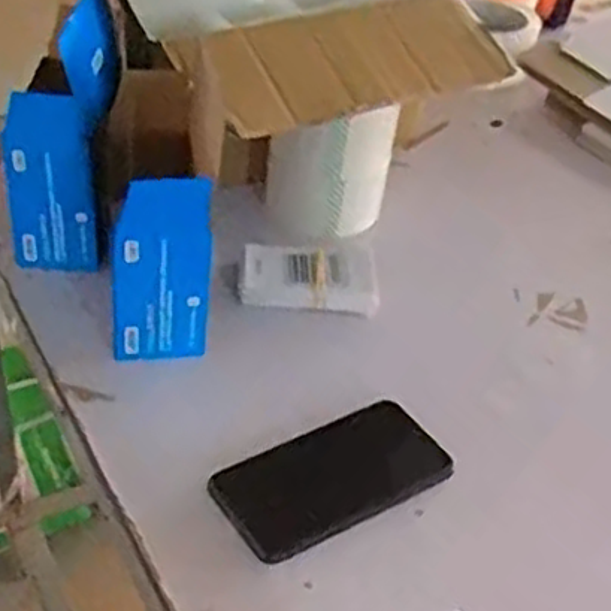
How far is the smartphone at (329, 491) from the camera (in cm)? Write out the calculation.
Edges: (231, 525), (429, 435)
Physical size across the view ~ 14.5 cm
Size in the image = sqrt((429 - 231)**2 + (525 - 435)**2) = 217 px
Focal length ~ 950 px
Distance from the camera = focal length * physical size / size in the image = 950 * 14.5 / 217 = 63.5 cm
